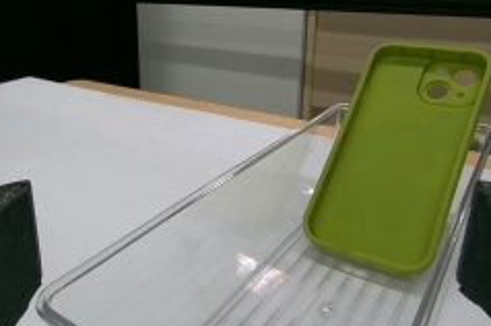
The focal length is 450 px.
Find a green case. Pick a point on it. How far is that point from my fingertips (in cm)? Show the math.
Where the fingertips would meet: at (243, 194), depth ≈ 11.2 cm
Green case: at (376, 213), depth ≈ 26.5 cm
Ahead = object depth − fingertip depth = 26.5 − 11.2 = 15.3 cm
Right of the fingertips ≈ 9.1 cm
Down from the fingertips ≈ 2.0 cm
Distance = √(ahead² + right² + down²) = √(15.3² + 9.1² + 2.0²) = 17.9 cm
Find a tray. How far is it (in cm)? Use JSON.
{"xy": [213, 318], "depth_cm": 22.3}
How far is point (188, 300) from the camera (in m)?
0.208
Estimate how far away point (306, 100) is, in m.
1.576
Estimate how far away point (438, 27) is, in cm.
126.9
